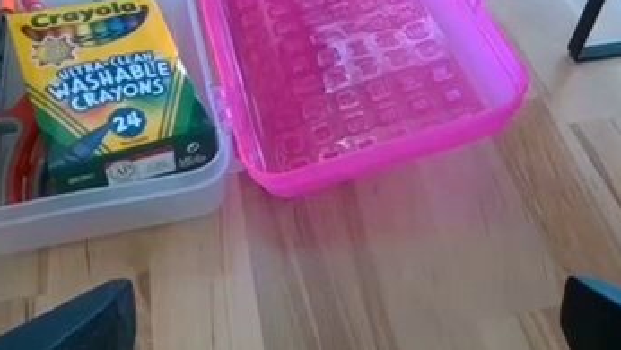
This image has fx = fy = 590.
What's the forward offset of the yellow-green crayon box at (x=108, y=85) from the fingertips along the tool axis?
Looks like 16.6 cm.
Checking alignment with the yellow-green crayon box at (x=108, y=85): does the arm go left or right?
Hmm, left.
